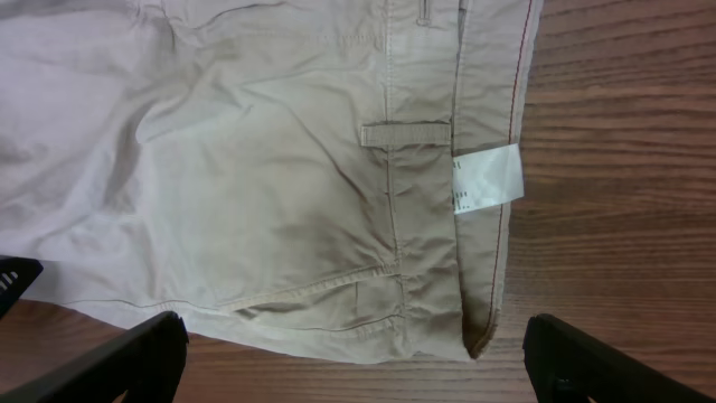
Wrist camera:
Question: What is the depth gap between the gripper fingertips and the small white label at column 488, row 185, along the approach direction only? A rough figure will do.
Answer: 15 centimeters

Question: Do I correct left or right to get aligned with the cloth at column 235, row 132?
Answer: left

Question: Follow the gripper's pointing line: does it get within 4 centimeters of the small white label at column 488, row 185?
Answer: no

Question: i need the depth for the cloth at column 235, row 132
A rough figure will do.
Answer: 26 centimeters

